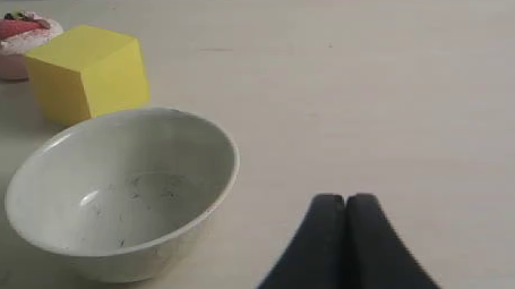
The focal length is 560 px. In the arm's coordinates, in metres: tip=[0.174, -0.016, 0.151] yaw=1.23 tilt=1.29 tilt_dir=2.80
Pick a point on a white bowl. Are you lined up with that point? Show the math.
White bowl: at (121, 193)
Where the gripper would land if lowered vertically: below the picture
Error right in the picture ~ -0.138 m
Error up in the picture ~ 0.176 m
Picture right, in the arm's axes = (cos(yaw), sin(yaw)) = (cos(1.23), sin(1.23)) = (0.334, 0.942)
Picture up, in the arm's axes = (-sin(yaw), cos(yaw)) = (-0.942, 0.334)
Move = error right * picture right + error up * picture up = -0.138 * (0.334, 0.942) + 0.176 * (-0.942, 0.334) = (-0.212, -0.071) m
New position = tip + move = (0.174, -0.016) + (-0.212, -0.071) = (-0.038, -0.087) m
Length of the move = sqrt((-0.212)**2 + (-0.071)**2) = 0.224 m
Lined up (within 0.02 m)? 0.224 >= 0.02, so no
